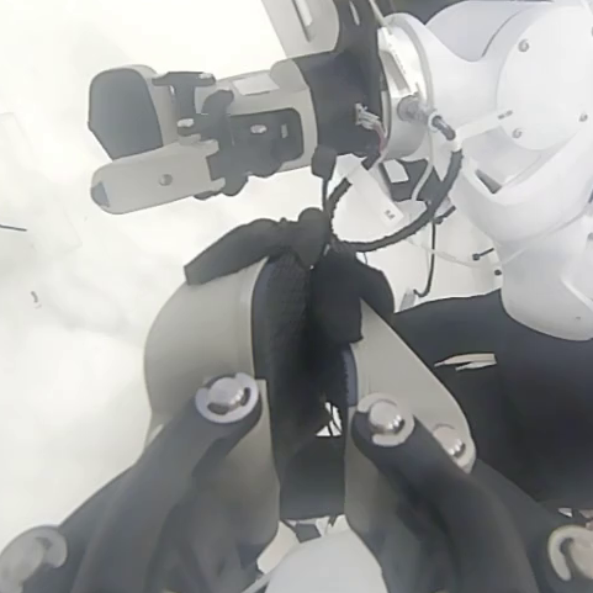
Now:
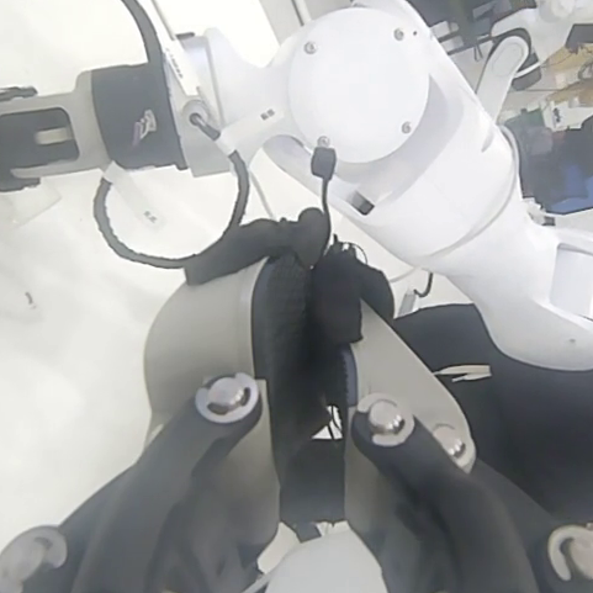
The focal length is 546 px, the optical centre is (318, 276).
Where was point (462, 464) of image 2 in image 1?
on the gripper
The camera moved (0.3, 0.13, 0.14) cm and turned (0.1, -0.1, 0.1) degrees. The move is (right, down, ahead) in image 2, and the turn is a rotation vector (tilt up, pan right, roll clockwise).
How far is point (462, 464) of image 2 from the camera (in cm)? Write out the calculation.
Same point in image 1: it moves with the camera, so can't triangulate
Depth by eye ≈ 8.7 cm
